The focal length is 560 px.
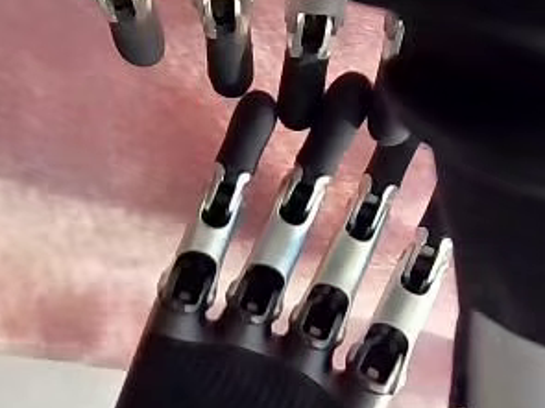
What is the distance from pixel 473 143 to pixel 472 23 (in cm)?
1.3

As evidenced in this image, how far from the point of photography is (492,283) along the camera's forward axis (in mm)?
70

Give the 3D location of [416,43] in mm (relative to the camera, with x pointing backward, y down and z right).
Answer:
(-61, -18, 16)

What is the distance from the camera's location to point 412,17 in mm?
58

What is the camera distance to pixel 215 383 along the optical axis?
13.6 cm

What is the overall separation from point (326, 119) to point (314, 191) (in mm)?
21

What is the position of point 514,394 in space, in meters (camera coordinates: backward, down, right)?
(-0.076, 0.026, 0.033)

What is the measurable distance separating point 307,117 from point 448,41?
10.5 centimetres

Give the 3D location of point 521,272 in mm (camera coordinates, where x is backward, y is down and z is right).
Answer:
(-64, 8, 29)

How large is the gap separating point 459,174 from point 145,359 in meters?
0.104

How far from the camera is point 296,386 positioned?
0.138m

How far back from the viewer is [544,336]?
70 mm

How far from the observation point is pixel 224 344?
0.143 m

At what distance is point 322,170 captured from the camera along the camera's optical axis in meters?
0.157

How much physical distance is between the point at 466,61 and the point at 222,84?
0.118m

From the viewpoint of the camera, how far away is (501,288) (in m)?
0.069

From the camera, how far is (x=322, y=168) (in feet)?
0.516
